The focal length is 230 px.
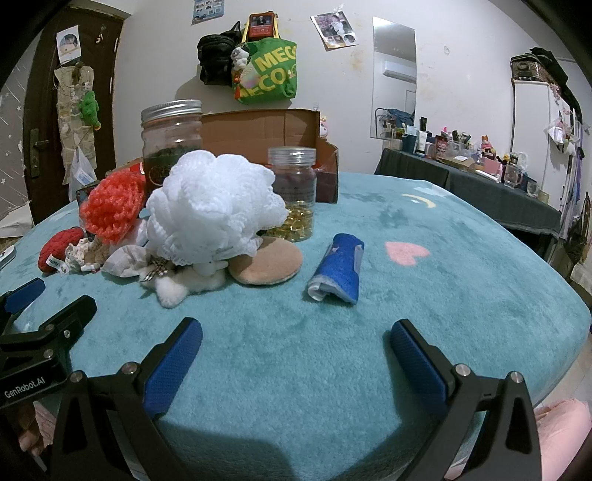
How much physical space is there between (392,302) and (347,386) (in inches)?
2.59

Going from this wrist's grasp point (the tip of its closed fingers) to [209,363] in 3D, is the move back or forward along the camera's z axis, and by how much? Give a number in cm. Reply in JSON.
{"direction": "back", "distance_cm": 3.7}

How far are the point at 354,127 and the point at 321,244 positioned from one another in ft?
4.085

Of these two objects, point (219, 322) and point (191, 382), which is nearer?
point (191, 382)

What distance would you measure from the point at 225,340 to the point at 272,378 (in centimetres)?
3.2

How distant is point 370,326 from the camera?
115mm

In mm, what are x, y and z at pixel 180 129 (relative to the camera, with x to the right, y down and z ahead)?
(-93, -101, 143)

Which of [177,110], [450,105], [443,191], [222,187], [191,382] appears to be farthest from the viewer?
[450,105]

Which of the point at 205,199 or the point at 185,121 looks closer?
the point at 205,199

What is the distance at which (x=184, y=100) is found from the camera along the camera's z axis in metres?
0.133

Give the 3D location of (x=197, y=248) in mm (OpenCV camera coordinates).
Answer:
(-54, -4, 114)

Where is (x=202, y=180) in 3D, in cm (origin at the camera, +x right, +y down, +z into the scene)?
(-4.8, -3.9, 10.4)

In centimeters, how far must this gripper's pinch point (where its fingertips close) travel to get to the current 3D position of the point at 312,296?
1.5

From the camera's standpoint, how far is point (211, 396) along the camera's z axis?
78 millimetres

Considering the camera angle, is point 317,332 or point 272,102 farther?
point 272,102

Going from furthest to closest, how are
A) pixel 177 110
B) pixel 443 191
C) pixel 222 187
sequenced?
pixel 443 191 → pixel 177 110 → pixel 222 187

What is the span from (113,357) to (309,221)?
0.586ft

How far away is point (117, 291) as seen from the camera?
4.98 inches

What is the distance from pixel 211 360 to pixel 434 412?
9.8cm

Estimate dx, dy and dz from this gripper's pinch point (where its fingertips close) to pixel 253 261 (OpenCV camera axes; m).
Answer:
(-0.030, -0.033, 0.022)

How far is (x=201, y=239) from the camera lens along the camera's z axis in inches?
4.33

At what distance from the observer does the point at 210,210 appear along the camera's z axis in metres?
0.101

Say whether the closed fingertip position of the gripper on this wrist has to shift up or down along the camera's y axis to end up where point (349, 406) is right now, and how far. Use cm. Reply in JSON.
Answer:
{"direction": "down", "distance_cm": 2.5}

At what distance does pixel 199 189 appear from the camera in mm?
101

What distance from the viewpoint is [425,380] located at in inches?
2.66

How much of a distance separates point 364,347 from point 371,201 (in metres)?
0.251

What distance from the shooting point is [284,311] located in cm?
12.5
